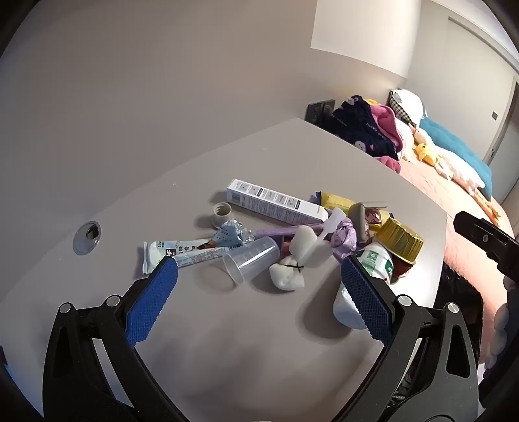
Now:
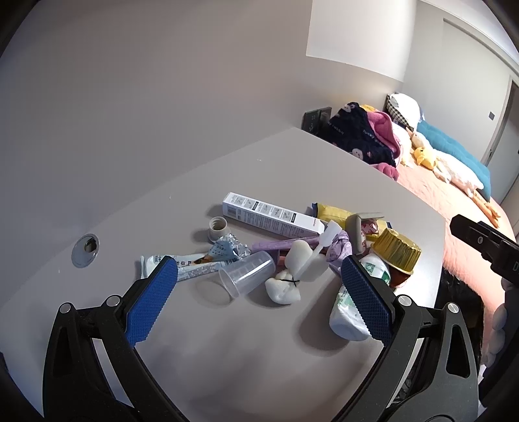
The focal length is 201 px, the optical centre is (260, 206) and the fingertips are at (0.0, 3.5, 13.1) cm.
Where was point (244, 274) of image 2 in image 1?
[249, 259]
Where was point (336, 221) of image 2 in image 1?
[340, 208]
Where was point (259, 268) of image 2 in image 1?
[263, 254]
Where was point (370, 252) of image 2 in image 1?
[374, 240]
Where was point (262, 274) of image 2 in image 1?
[266, 260]
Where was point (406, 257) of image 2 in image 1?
[409, 247]
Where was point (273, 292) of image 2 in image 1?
[277, 278]
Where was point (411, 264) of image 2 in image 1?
[413, 254]
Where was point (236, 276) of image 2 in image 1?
[240, 261]
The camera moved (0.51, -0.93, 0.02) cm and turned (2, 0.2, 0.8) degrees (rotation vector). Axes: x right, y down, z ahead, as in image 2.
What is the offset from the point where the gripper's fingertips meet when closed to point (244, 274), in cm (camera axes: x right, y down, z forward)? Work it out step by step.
Same point in image 1: (249, 259)
Lens distortion: small
Corrected for the turn = (249, 259) rotated by (-2, -0.2, -0.8) degrees = (249, 267)
Shift in y = 267 − 274 = -7 px, too small to triangulate
Estimated depth ≈ 20.7 cm
Right of the camera ≈ -1.7 cm
Down from the camera ≈ 7.4 cm
Offset = (right, down, depth) − fingertips = (-1.7, 7.4, 20.7) − (0.0, 3.5, 13.1) = (-1.7, 3.9, 7.6) cm
Between the fingers? no
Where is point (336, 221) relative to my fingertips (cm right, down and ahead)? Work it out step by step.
Same point in image 1: (340, 208)
Lens distortion: small
Corrected for the turn = (340, 208) rotated by (-2, -0.2, -0.8) degrees = (339, 214)
Shift in y = 214 − 221 = -7 px, too small to triangulate
Estimated depth ≈ 28.8 cm
Right of the camera ≈ 11.5 cm
Down from the camera ≈ 2.3 cm
Offset = (right, down, depth) − fingertips = (11.5, 2.3, 28.8) − (0.0, 3.5, 13.1) = (11.5, -1.2, 15.7) cm
Between the fingers? no
